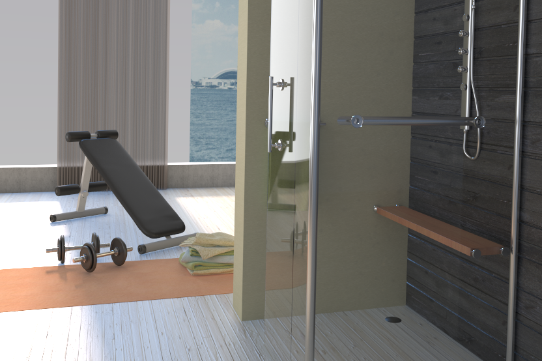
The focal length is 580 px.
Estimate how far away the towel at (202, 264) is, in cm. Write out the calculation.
Endpoints: (179, 258), (233, 266)
Real size ≈ 34.3 cm
Size in pixels = √((233 − 179)² + (266 − 258)²) = 55 px
Distance = focal length × real size / size in pixels = 580 × 34.3 / 55 = 361.7 cm
